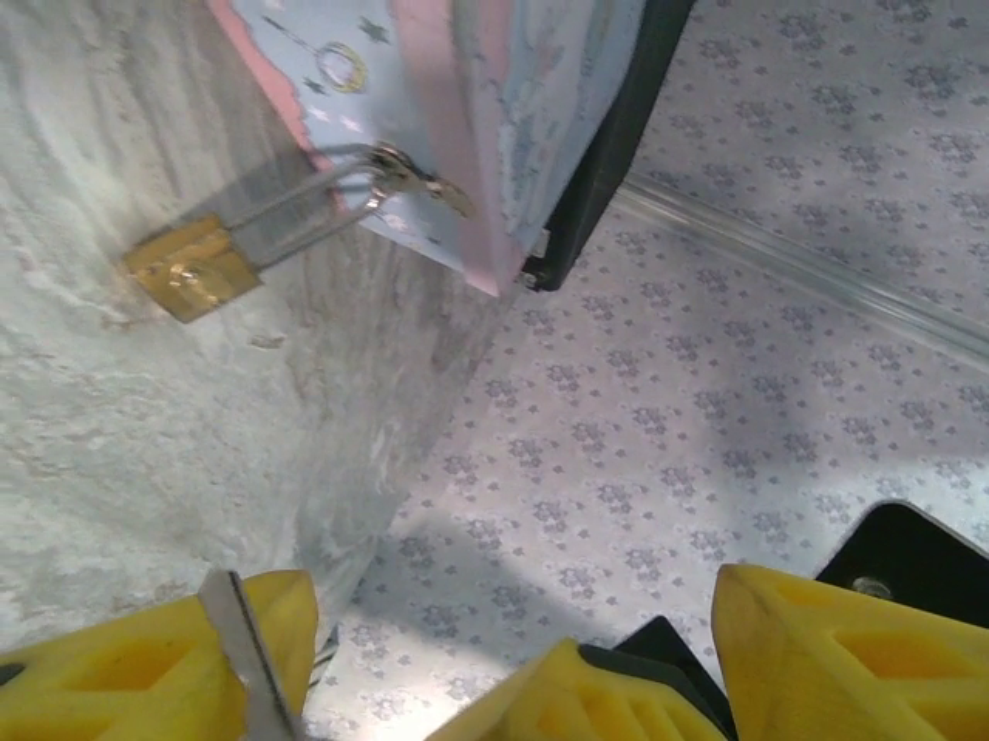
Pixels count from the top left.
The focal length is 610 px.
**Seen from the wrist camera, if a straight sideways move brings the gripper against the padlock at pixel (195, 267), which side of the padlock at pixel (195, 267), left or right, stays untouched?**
left

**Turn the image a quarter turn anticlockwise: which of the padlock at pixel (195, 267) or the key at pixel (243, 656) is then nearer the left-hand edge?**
the padlock

